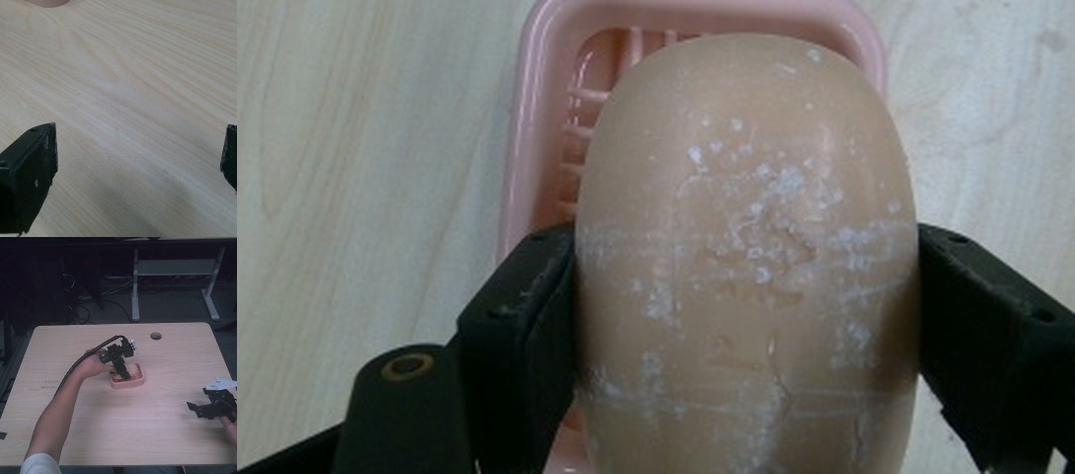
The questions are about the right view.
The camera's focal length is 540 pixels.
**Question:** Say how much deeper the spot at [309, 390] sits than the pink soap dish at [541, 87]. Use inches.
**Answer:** 1.4 inches

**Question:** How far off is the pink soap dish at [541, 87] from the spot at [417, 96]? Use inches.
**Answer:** 2.1 inches

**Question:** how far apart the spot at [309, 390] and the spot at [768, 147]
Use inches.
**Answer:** 6.2 inches

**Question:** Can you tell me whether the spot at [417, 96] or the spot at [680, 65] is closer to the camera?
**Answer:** the spot at [680, 65]

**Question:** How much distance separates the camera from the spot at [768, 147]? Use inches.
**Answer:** 2.9 inches

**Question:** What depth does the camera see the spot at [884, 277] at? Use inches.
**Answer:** 3.0 inches

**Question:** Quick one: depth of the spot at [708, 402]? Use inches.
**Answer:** 2.9 inches

